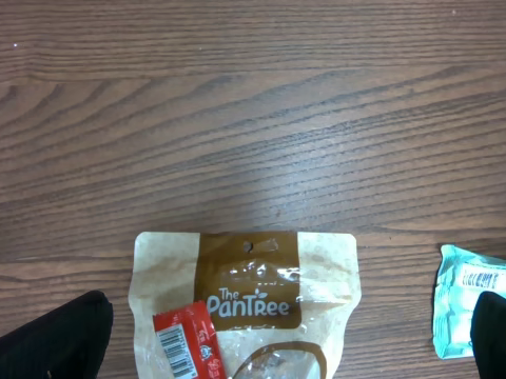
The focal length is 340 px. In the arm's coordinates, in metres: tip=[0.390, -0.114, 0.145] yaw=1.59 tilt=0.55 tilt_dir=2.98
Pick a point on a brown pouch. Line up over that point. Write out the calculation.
Brown pouch: at (246, 284)
Going straight down, the gripper lands at: (263, 256)
Gap right in the picture ≈ -0.011 m
Gap up in the picture ≈ -0.019 m
Picture right, in the arm's axes = (cos(yaw), sin(yaw)) = (cos(1.59), sin(1.59)) = (-0.019, 1.000)
Picture up, in the arm's axes = (-sin(yaw), cos(yaw)) = (-1.000, -0.019)
Move = gap right × picture right + gap up × picture up = -0.011 × (-0.019, 1.000) + (-0.019) × (-1.000, -0.019) = (0.019, -0.011) m
Goal = tip + move = (0.390, -0.114) + (0.019, -0.011) = (0.409, -0.125) m
Length of the move = √(0.019² + (-0.011)²) = 0.022 m
Lined up before moving (within 0.02 m)? 0.022 ≥ 0.02, so no
